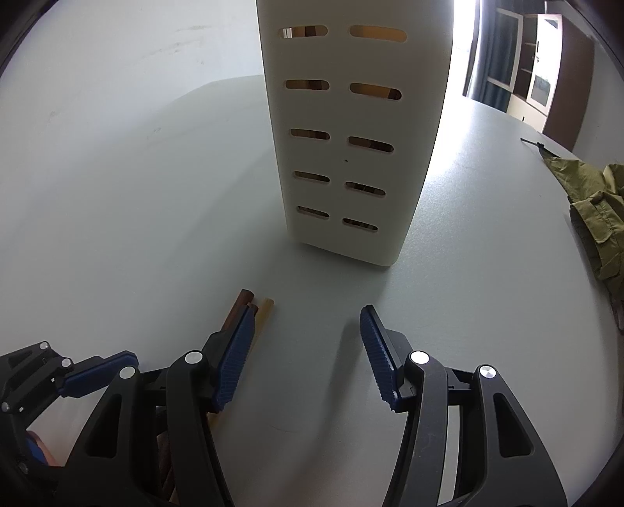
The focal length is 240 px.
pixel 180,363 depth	7.1 centimetres
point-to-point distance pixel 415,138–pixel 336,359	11.3 centimetres
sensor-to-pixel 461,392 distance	6.4 centimetres
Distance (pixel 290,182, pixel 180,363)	10.3 centimetres
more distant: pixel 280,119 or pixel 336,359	Pixel 336,359
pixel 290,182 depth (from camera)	12.7 centimetres
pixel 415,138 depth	8.3 centimetres
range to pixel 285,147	11.0 centimetres
